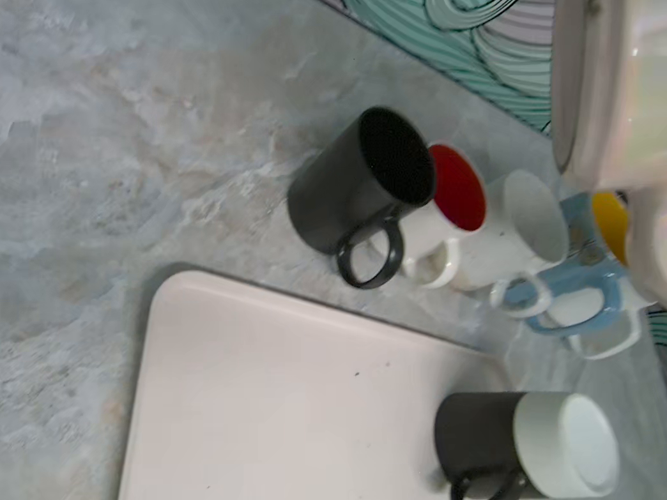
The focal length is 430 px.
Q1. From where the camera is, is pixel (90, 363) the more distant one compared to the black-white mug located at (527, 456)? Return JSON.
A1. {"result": false}

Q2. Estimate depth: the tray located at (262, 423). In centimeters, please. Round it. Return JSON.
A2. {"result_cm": 31}

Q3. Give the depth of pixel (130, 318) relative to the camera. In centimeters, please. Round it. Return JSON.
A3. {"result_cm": 27}

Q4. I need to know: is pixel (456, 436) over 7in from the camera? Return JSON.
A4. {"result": true}

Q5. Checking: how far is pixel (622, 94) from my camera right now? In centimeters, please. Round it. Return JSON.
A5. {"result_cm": 15}

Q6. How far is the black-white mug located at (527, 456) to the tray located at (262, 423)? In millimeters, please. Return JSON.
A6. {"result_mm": 197}

